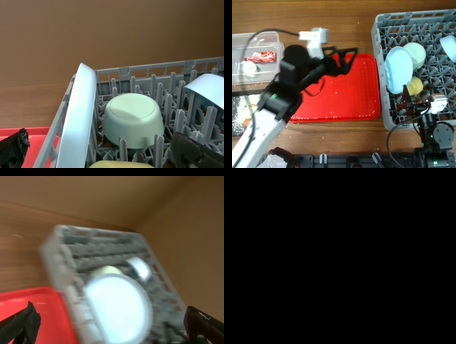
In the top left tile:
(1) In gripper-forward terms, how far away is the pale-green bowl at (134, 119) from the tips? Report lengths in m.
Solution: 0.129 metres
(2) camera to the light-blue bowl at (219, 96) distance pls
Report lengths in m.
Solution: 0.245 metres
(3) Need the left-right offset of the light-blue bowl at (219, 96) wrt the fingertips. Report lengths in m.
Solution: 0.195 metres right
(4) The gripper must shift which way to line up with the pale-green bowl at (134, 119), left or right?
Solution: right
